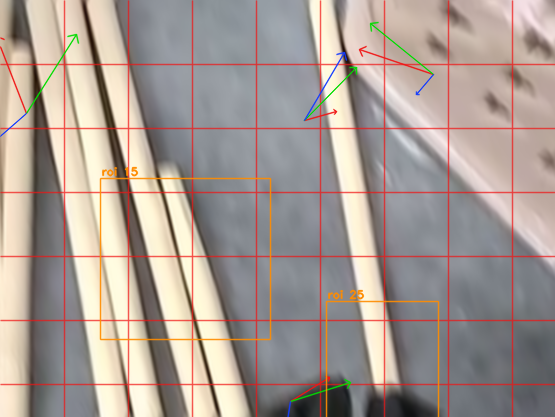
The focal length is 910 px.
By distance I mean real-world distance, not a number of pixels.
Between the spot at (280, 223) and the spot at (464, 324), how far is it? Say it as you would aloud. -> Forty-six millimetres
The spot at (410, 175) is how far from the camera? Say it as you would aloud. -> Two hundred two millimetres
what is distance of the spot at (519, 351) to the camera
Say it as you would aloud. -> One hundred ninety-four millimetres
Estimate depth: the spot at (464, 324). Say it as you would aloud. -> One hundred ninety-five millimetres
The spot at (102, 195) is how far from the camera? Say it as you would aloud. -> One hundred ninety-seven millimetres
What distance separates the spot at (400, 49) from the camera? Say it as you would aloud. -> One hundred eighty-seven millimetres
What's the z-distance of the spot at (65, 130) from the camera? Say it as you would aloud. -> Two hundred one millimetres
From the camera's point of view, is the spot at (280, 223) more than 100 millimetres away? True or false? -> True
